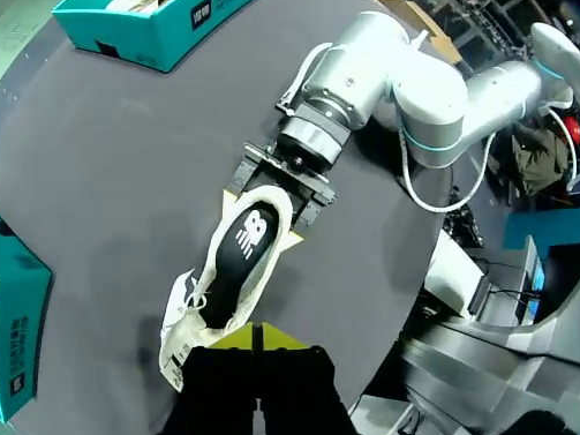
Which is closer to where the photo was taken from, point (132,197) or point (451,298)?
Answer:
point (132,197)
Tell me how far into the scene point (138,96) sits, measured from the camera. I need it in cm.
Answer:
32
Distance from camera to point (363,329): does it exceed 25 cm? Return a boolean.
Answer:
true
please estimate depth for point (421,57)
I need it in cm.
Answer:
24
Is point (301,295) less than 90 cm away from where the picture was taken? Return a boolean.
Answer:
true
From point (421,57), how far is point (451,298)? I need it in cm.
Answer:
83
